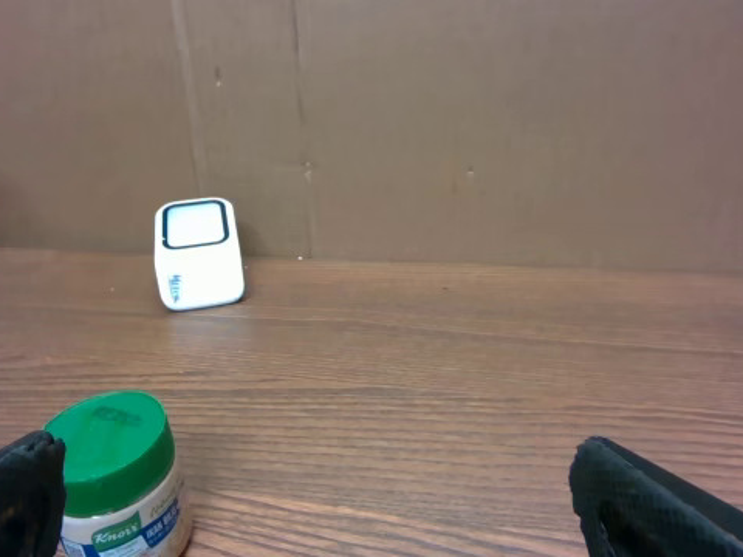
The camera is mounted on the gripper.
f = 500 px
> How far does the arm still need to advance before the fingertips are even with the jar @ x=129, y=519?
Something like 9.9 cm.
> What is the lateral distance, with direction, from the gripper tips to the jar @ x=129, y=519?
About 10.0 cm to the left.
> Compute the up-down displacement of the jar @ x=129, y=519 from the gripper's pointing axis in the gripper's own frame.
Nudge it 13.7 cm down.
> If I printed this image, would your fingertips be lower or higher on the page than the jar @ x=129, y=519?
The fingertips are higher in the image.
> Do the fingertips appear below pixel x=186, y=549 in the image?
No.
